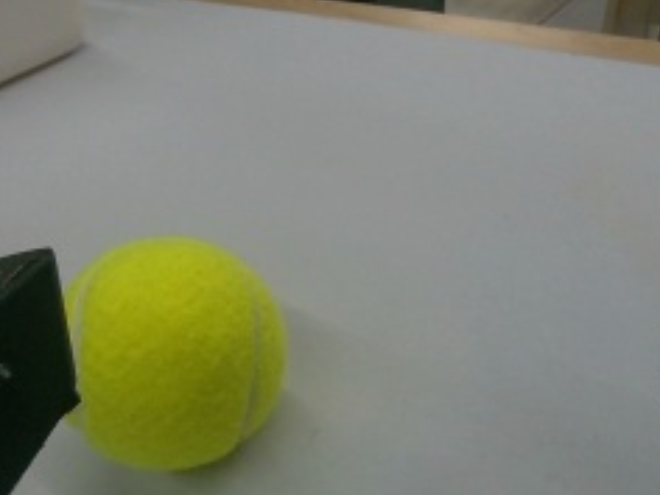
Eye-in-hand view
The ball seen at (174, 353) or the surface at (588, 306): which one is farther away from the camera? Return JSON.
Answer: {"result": "surface at (588, 306)"}
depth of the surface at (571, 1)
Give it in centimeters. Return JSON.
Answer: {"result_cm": 256.9}
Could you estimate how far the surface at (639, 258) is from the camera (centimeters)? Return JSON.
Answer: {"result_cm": 23.9}
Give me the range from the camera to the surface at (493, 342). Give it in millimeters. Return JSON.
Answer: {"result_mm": 211}
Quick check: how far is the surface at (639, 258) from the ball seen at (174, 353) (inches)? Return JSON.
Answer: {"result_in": 7.3}
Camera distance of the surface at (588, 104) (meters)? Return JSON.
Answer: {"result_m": 0.349}
